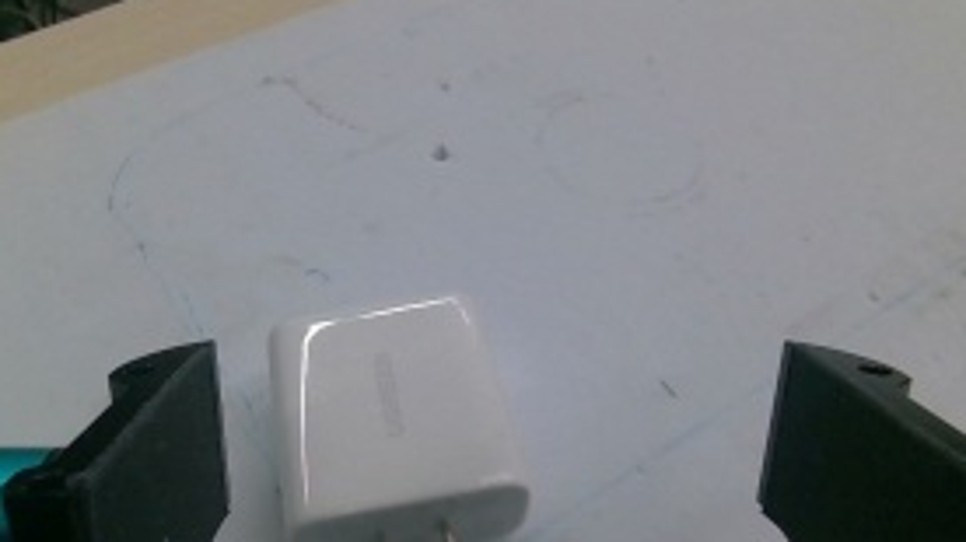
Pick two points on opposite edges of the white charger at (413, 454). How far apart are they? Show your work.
Physical span ≈ 4.5 cm
Edge pixels: (280, 475), (512, 439)
Apparent span = √((512 - 280)² + (475 - 439)²) = 235 px
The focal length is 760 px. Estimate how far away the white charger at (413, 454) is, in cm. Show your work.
Depth = focal length × physical span / apparent span = 760 × 4.5 / 235 = 14.6 cm
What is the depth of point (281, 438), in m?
0.149
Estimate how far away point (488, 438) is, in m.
0.146
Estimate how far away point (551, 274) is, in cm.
20.6
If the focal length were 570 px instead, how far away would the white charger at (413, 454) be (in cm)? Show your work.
Depth = focal length × physical span / apparent span = 570 × 4.5 / 235 = 10.9 cm
